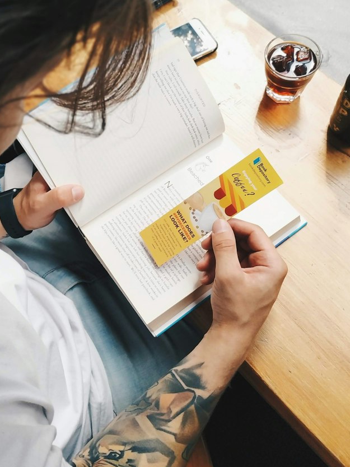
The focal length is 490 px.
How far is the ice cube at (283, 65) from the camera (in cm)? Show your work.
Edges: (271, 61), (292, 61)
Actual size parallel to the image plane ≈ 3.8 cm
Size in pixels = 292 - 271 = 21 px
Distance from the camera = focal length · actual size / size in pixels = 490 · 3.8 / 21 = 88.7 cm
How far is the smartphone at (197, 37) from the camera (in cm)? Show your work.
Edges: (183, 24), (209, 55)
Actual size parallel to the image plane ≈ 7.7 cm
Size in pixels = √((209 - 183)² + (55 - 24)²) = 40 px
Distance from the camera = focal length · actual size / size in pixels = 490 · 7.7 / 40 = 94.3 cm
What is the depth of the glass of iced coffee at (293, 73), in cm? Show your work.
Edges: (290, 35), (290, 102)
Actual size parallel to the image plane ≈ 11.7 cm
Size in pixels = 102 - 35 = 67 px
Distance from the camera = focal length · actual size / size in pixels = 490 · 11.7 / 67 = 85.6 cm
